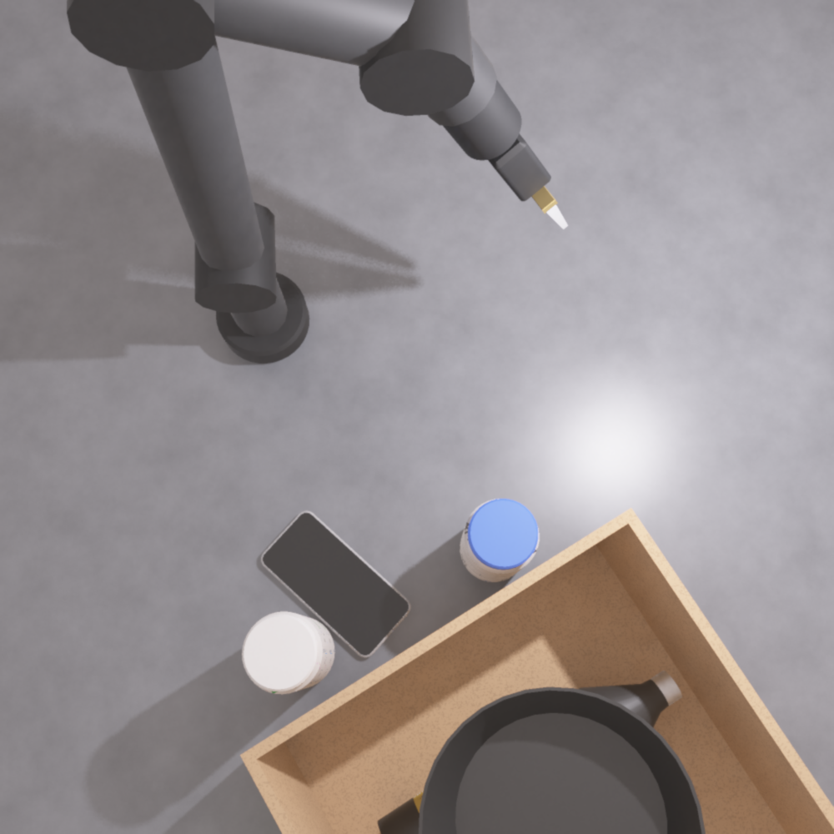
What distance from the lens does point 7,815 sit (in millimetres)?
947

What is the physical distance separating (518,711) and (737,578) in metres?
0.30

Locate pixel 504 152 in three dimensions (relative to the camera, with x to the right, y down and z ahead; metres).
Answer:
(0.068, -0.204, 0.729)

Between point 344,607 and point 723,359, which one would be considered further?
point 723,359

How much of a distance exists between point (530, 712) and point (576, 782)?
72 millimetres

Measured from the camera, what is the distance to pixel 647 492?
3.352 ft

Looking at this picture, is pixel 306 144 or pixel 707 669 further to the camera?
pixel 306 144

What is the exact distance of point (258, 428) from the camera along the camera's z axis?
104.1 cm

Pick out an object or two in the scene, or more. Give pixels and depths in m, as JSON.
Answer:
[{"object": "jar", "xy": [499, 540], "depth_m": 0.873}]

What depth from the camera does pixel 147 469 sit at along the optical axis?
1031mm

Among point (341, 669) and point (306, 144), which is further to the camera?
point (306, 144)

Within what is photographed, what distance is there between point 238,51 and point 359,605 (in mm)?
683

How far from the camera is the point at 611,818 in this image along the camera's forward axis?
0.83 meters

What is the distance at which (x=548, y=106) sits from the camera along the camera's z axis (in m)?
1.14

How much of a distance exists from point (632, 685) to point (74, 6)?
75.1 centimetres

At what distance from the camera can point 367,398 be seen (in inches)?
41.29

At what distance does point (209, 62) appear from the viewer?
579mm

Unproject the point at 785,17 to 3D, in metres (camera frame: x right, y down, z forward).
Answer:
(0.452, -0.491, 1.162)
